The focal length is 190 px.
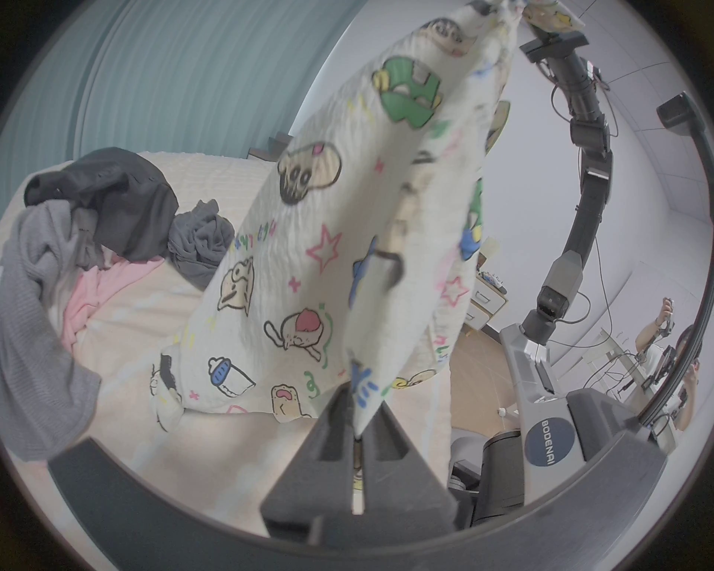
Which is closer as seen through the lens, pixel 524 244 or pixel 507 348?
pixel 507 348

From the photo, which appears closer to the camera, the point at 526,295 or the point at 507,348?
the point at 507,348

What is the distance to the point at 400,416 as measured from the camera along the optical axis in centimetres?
21.4

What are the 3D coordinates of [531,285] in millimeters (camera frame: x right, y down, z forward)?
(1557, 5, 1338)

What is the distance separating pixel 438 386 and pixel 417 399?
6.6 cm

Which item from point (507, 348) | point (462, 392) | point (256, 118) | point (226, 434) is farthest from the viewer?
point (256, 118)

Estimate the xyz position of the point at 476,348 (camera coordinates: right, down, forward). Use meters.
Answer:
(1.004, 0.526, 1.401)

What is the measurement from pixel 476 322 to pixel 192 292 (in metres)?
1.690

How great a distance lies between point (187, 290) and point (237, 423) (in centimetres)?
18.6

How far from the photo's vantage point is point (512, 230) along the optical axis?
1250 mm

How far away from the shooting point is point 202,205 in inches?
13.50

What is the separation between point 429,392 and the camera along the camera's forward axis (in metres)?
0.268

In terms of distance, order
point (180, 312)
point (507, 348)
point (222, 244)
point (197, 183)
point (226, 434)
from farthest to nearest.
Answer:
point (197, 183) > point (507, 348) > point (222, 244) > point (180, 312) > point (226, 434)

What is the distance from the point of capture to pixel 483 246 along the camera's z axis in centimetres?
135.6

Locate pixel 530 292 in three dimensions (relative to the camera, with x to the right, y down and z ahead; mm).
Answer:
(1562, 69, 1364)

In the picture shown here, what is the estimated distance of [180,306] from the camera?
0.612 feet

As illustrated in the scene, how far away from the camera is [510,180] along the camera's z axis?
3.750 feet

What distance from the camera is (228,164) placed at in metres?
0.737

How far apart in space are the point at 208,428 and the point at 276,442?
62 mm

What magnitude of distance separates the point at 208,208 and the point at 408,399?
1.750 ft

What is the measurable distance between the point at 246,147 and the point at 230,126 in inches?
11.83

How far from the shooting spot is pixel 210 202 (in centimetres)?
36.3

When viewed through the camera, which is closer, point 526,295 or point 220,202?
point 220,202
